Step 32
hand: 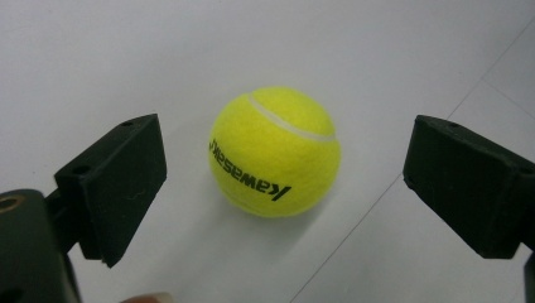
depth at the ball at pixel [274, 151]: 11.1 cm
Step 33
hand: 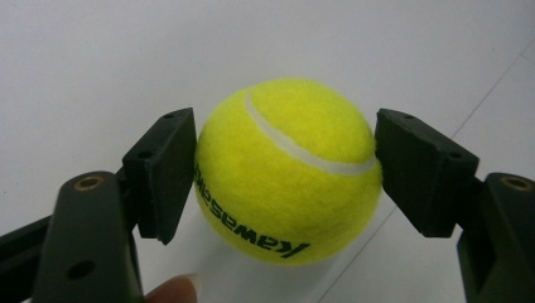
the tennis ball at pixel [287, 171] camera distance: 7.4 cm
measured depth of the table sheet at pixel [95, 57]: 16.7 cm
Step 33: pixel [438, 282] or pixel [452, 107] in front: pixel [438, 282]
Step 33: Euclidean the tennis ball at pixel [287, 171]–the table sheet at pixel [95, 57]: 15.8 cm
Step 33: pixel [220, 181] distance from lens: 7.9 cm
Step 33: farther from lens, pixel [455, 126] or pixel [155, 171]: pixel [455, 126]
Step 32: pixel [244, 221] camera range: 16.0 cm
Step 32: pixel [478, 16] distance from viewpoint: 23.8 cm
